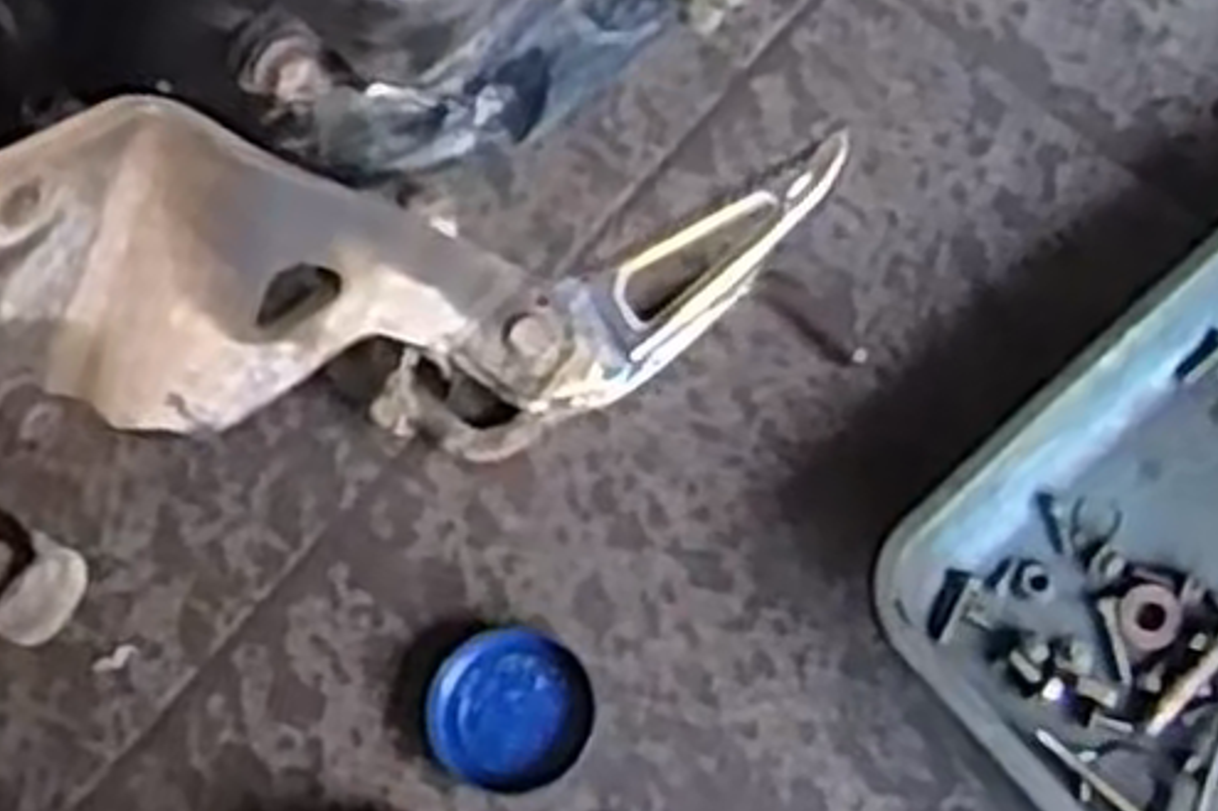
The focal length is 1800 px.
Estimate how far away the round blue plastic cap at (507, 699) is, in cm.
66.3
